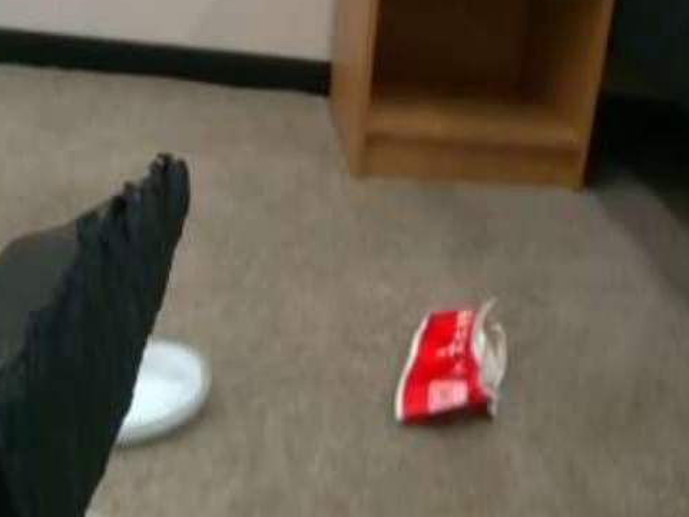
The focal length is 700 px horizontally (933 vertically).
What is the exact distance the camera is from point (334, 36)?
1.265 metres

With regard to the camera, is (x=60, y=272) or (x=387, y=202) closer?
(x=60, y=272)

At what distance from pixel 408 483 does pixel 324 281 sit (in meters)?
0.272

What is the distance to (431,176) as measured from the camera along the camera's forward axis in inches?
43.43

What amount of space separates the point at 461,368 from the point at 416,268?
21.7cm

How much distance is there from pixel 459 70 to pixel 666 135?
1.563 feet

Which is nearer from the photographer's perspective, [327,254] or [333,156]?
[327,254]

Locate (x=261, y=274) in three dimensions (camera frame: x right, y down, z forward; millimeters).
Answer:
(-96, 12, 846)

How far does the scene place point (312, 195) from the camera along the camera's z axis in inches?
39.95

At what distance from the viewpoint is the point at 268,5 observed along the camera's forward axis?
4.195ft

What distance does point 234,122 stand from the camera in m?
1.190

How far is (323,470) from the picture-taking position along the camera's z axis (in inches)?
24.51

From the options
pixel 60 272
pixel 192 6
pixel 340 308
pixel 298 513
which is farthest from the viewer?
pixel 192 6

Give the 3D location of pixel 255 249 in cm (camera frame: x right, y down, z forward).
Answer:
(-10.8, -1.0, 89.0)

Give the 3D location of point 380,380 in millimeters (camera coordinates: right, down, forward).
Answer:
(38, 92, 722)

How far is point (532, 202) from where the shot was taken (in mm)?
1082

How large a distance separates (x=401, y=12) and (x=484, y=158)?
325mm

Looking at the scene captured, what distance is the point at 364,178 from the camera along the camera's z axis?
108.5cm

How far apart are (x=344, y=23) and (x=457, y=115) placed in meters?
0.224

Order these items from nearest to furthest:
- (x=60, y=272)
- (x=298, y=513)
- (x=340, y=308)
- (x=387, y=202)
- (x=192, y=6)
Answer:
(x=60, y=272) → (x=298, y=513) → (x=340, y=308) → (x=387, y=202) → (x=192, y=6)

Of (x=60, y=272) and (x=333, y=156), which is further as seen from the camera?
(x=333, y=156)

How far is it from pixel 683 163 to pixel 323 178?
73.3cm

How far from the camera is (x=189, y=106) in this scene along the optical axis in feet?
3.966
